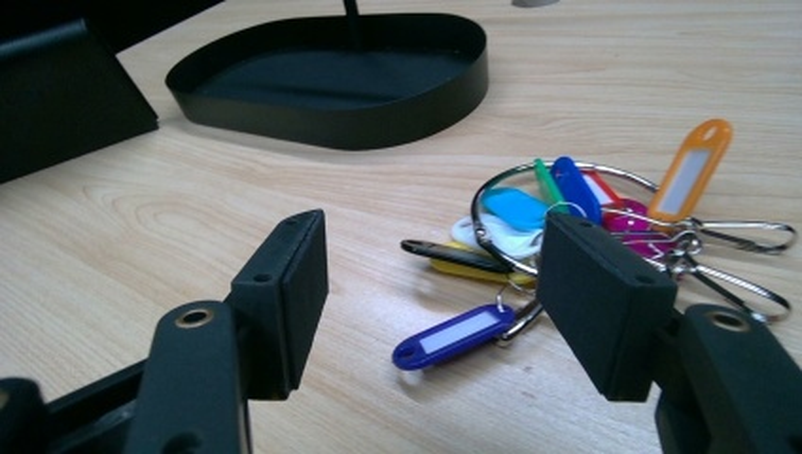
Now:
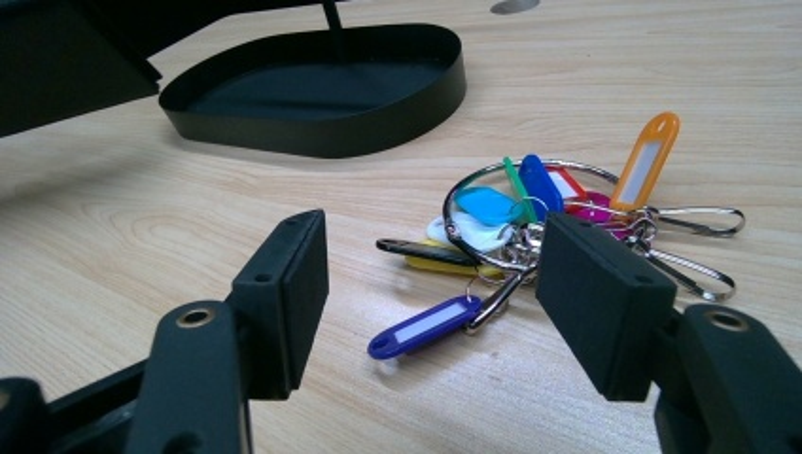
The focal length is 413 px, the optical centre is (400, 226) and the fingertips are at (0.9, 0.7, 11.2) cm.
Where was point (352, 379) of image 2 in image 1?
[374, 388]
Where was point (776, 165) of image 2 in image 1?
out of view
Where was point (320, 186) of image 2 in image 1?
[336, 179]
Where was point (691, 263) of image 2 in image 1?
[739, 280]
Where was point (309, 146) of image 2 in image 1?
[324, 136]
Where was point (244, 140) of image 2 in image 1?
[256, 127]
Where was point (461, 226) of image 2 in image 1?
[491, 230]
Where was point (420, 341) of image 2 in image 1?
[450, 352]
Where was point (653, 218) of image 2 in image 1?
[697, 230]
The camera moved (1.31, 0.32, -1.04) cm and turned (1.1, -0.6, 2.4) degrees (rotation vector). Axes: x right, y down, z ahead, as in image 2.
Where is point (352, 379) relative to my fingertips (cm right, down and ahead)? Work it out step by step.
Match in image 1: (374, 388)
Lens distortion: small
Corrected for the turn = (374, 388) rotated by (-1.1, 0.6, -2.4) degrees = (385, 398)
Parallax in x = 385 - 352 = 33 px
Pixels from centre = 385 - 400 = -15 px
Depth = (focal length × move right - pixels from centre × move ahead) / parallax = (413 × 1.31 - (-15) × (-1.04)) / 33 = (541.03 - 15.6) / 33 = 525.43 / 33 = 15.9 cm
Right of the camera = (x - centre x) × depth / focal length = (352 - 400) × 15.9 / 413 = -1.8 cm
Down from the camera = (y - centre y) × depth / focal length = (379 - 226) × 15.9 / 413 = 5.9 cm
Offset = (right, down, depth) - fingertips = (-1.8, 5.9, 15.9) - (0.9, 0.7, 11.2) = (-2.7, 5.2, 4.7) cm
Between the fingers? no
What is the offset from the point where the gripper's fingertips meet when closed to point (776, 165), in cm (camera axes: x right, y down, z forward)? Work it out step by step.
Match in image 1: out of view, so can't triangulate
Depth ≈ 18.8 cm
Right of the camera ≈ 17.3 cm
Down from the camera ≈ -2.8 cm
Offset = (right, down, depth) - fingertips = (17.3, -2.8, 18.8) - (0.9, 0.7, 11.2) = (16.4, -3.5, 7.6) cm
Between the fingers? no
